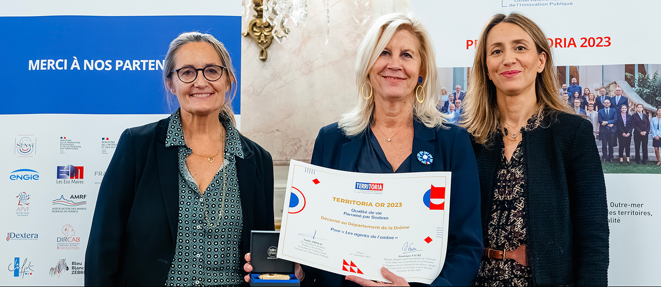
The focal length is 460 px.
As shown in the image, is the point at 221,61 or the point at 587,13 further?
the point at 587,13

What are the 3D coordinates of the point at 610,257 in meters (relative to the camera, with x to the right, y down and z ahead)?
(1.86, 0.76, 3.03)

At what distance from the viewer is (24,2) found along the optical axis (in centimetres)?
327

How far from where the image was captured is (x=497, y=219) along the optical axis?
2166 millimetres

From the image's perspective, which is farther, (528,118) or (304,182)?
(528,118)

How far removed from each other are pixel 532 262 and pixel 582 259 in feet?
0.78

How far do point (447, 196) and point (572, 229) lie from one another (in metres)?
0.79

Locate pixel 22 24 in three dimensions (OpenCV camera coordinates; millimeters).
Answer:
(-2203, -851, 3264)

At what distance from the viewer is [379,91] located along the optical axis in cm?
214

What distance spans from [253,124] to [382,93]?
1621mm

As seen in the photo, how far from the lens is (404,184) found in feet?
6.18

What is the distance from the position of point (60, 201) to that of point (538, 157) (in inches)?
123

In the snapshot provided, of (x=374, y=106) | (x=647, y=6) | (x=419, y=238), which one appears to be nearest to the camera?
(x=419, y=238)

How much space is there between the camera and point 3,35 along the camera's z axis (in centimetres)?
326

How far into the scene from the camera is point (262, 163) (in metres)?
2.48

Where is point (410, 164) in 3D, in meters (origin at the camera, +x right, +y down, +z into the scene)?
(0.36, 0.09, 2.04)

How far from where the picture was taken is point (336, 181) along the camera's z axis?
6.39 ft

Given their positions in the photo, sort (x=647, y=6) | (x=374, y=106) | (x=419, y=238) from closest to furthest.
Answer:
1. (x=419, y=238)
2. (x=374, y=106)
3. (x=647, y=6)

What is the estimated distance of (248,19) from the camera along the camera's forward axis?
3.45m

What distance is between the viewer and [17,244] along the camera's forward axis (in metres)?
3.24

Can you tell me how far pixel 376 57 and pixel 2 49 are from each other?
2.81 m

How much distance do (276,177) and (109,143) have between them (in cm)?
122

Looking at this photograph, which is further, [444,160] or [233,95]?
[233,95]
